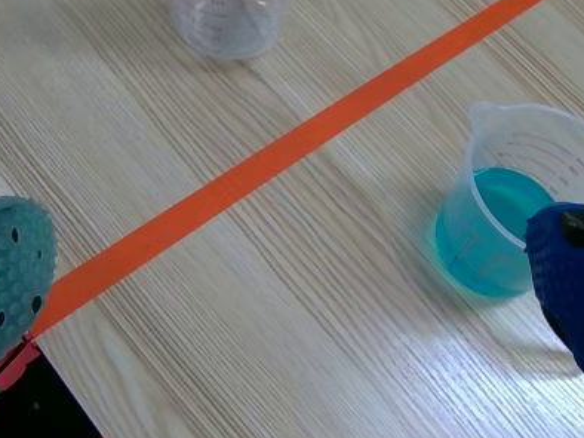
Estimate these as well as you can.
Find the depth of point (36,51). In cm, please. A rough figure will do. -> 38 cm
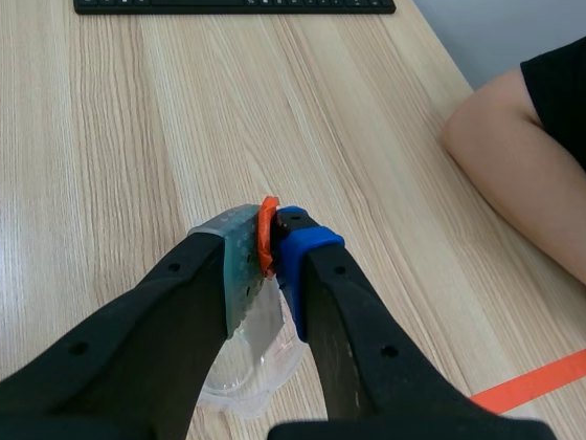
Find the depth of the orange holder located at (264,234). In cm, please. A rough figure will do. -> 12 cm
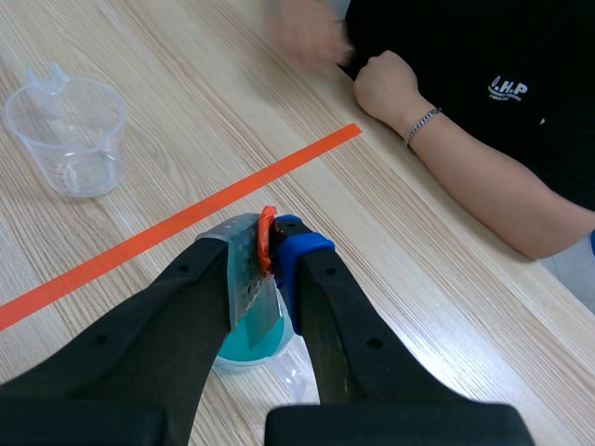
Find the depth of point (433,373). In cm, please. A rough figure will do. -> 36 cm
